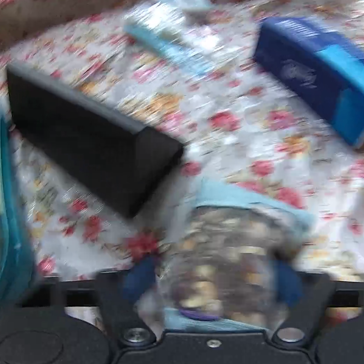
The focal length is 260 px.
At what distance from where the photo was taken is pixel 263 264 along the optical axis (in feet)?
0.373

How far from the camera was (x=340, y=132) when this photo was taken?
0.702 feet

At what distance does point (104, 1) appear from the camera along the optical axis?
36.4 centimetres

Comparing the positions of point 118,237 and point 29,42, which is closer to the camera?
point 118,237

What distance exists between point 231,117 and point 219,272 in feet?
0.520

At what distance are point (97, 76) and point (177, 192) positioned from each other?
0.173 meters

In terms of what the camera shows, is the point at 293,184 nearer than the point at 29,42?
Yes

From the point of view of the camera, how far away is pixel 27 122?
0.618 feet

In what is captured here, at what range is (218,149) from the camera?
0.212 metres

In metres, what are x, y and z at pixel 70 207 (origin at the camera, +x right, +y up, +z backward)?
(-0.084, -0.018, -0.183)

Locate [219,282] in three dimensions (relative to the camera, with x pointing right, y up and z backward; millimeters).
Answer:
(16, -44, -109)

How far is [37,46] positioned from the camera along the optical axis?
33.1cm

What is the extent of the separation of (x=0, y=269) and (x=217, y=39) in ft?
1.130

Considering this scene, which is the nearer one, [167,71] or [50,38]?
[167,71]

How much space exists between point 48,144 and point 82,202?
2.12 inches

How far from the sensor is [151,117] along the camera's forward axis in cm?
23.2

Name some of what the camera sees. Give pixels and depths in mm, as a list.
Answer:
- black wedge-shaped case (90,151): 154 mm
- teal tin (13,221): 153 mm

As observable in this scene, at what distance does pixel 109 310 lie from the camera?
7.0 centimetres
